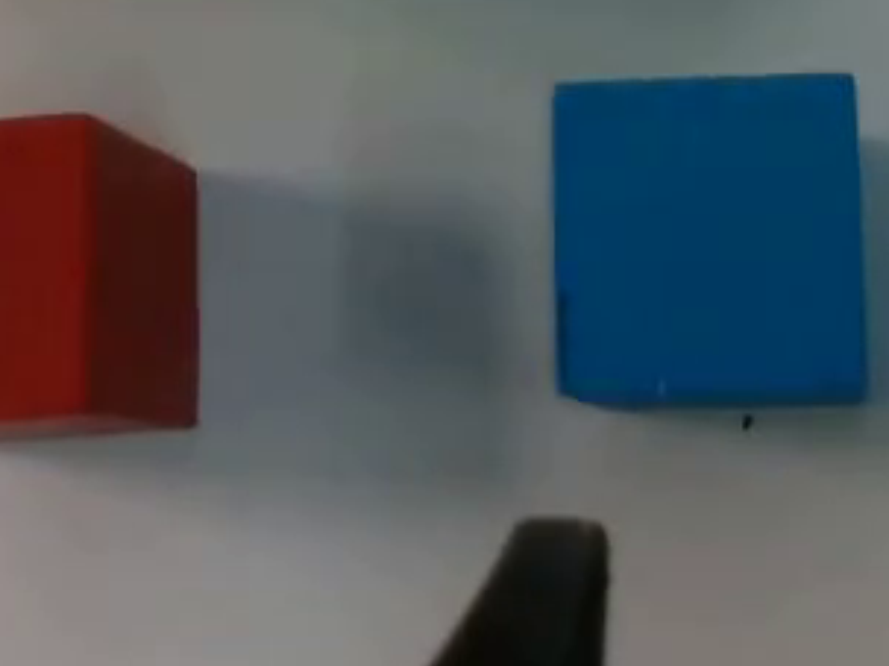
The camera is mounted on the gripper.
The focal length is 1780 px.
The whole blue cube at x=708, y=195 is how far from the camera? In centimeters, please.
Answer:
about 28.4 centimeters
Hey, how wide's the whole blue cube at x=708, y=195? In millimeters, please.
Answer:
about 48 millimeters
